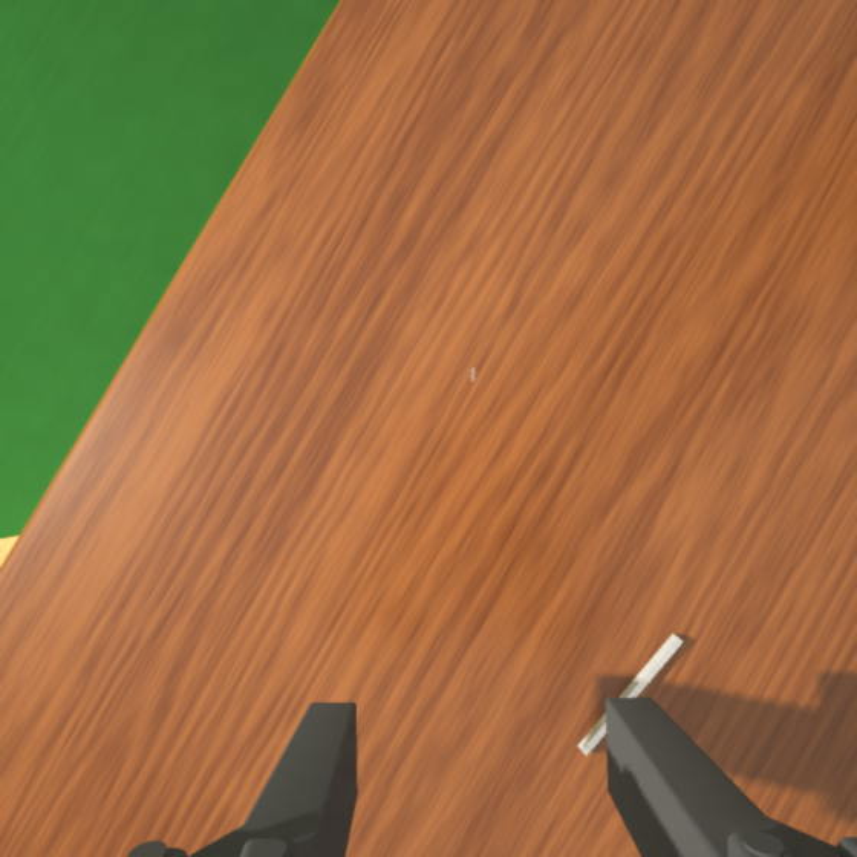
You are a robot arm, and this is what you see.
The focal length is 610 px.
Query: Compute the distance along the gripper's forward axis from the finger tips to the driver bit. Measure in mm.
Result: About 42mm
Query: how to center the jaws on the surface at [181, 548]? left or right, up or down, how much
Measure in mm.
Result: Left 82mm / up 32mm
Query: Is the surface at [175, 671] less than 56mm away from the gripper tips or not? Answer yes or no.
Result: No
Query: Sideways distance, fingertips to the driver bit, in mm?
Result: Right 46mm
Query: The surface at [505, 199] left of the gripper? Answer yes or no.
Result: No
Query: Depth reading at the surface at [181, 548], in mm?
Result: About 176mm
